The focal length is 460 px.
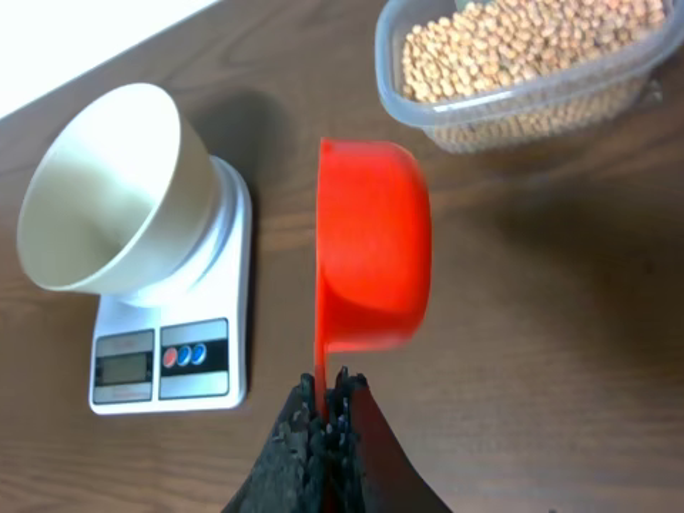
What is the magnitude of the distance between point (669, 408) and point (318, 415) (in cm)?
22.4

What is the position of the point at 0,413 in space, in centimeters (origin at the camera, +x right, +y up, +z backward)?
(-33.9, -15.7, -43.8)

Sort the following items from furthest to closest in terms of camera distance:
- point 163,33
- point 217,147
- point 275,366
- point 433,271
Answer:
point 163,33, point 217,147, point 275,366, point 433,271

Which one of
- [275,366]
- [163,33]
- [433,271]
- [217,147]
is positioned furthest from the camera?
[163,33]

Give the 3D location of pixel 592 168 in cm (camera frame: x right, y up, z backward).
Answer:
(14.9, 5.2, -28.3)

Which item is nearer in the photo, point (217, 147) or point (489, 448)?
point (489, 448)

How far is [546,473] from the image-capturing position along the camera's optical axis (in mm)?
238

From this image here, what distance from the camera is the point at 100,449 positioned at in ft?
1.202

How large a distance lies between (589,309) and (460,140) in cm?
12.3

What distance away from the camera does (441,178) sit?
0.324 meters

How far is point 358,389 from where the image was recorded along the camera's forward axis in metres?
0.085

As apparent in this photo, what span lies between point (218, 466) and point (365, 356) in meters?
0.130

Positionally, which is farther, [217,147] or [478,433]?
[217,147]

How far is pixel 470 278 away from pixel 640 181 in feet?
0.354

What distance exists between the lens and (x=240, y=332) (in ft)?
1.074

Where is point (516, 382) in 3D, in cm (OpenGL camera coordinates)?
(9.5, -6.9, -25.9)

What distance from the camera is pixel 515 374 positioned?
0.856 ft

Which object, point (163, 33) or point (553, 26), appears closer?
point (553, 26)

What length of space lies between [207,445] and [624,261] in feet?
0.954

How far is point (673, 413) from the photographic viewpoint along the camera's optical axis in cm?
22.6

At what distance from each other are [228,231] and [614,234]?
257 millimetres

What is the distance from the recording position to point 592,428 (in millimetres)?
237

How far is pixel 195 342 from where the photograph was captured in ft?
1.108
